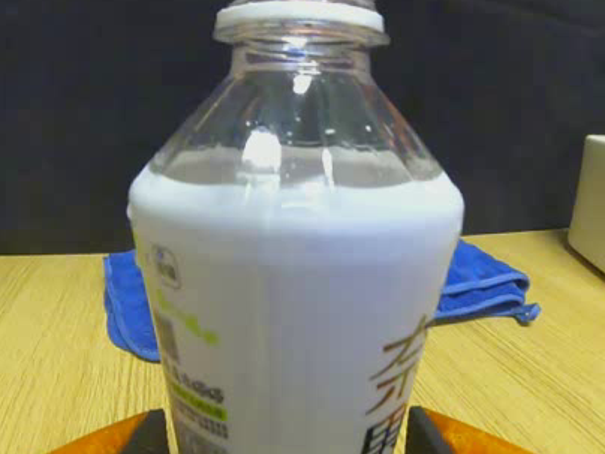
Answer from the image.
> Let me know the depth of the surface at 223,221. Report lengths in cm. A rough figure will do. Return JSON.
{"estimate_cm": 6}
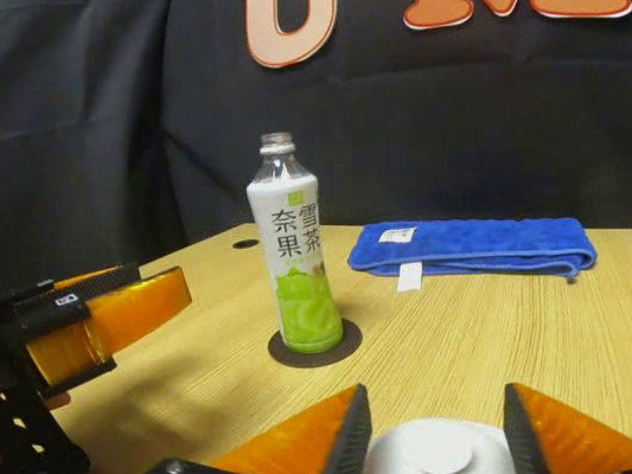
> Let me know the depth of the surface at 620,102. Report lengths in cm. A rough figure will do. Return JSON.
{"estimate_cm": 42}
